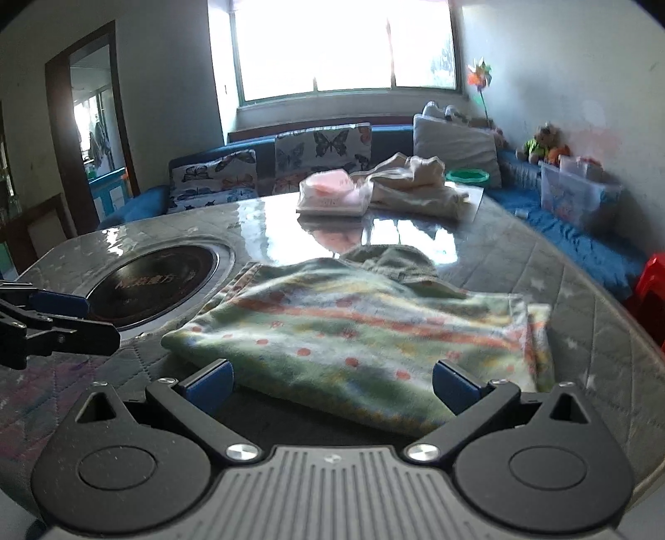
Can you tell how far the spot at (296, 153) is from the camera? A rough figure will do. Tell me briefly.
Roughly 6 ft from the viewpoint.
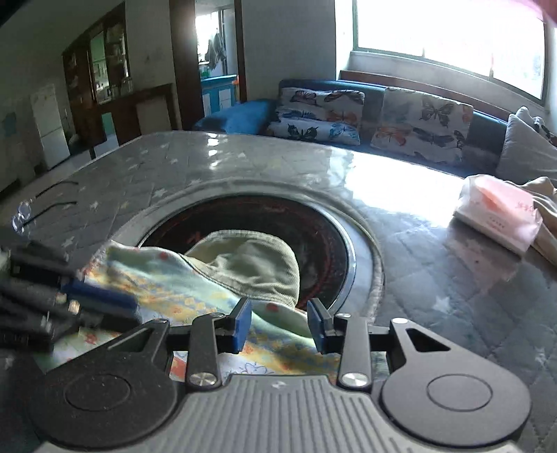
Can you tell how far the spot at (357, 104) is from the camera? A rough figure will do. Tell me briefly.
Roughly 5 ft from the viewpoint.
